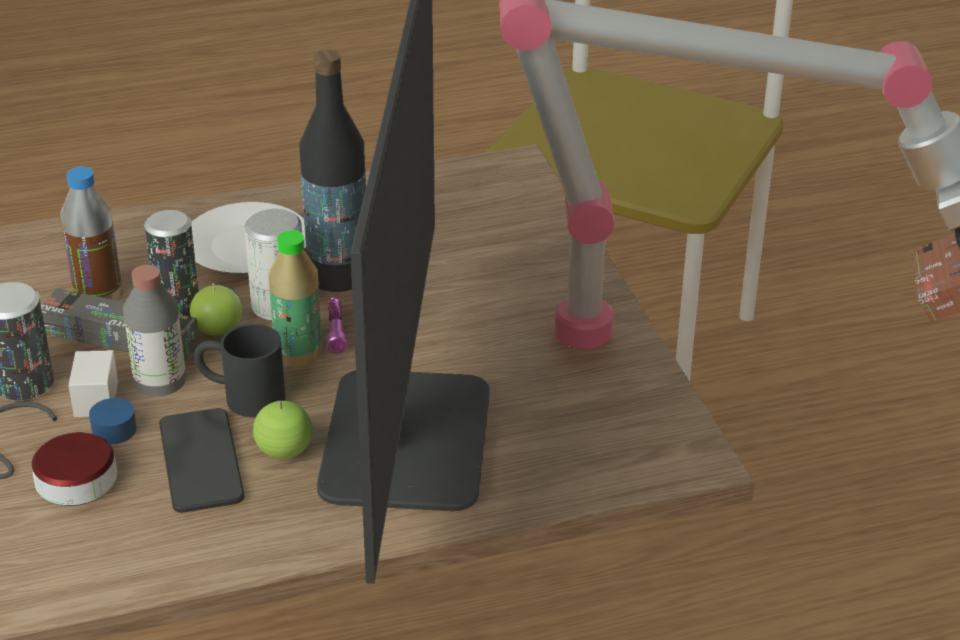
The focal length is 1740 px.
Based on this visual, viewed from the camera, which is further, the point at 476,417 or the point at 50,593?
the point at 476,417

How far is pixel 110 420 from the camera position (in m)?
1.869

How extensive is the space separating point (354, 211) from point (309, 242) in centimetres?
7.4

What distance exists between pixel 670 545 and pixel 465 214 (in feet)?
2.987

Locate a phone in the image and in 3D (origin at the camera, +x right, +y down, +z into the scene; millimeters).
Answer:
[201, 460], at (-296, 149, 1845)

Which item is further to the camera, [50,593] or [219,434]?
[219,434]

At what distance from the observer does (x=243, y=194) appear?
2282mm

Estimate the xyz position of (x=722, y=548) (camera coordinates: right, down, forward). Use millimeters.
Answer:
(407, 383, 2911)

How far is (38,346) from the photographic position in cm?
190.5

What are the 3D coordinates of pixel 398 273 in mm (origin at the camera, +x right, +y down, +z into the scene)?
(-79, -45, 1673)

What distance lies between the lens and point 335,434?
1878 millimetres

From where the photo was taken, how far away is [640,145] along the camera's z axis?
307.1cm

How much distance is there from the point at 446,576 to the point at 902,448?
878 mm

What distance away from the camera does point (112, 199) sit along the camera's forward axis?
12.364ft

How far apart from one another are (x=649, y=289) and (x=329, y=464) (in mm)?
1759

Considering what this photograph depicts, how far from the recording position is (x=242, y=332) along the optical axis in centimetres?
192.0

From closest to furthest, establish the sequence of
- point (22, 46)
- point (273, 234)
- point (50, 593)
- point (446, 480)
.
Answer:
point (50, 593) < point (446, 480) < point (273, 234) < point (22, 46)

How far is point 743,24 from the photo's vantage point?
4.453 meters

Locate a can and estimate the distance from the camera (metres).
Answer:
(74, 469), 1.792 metres
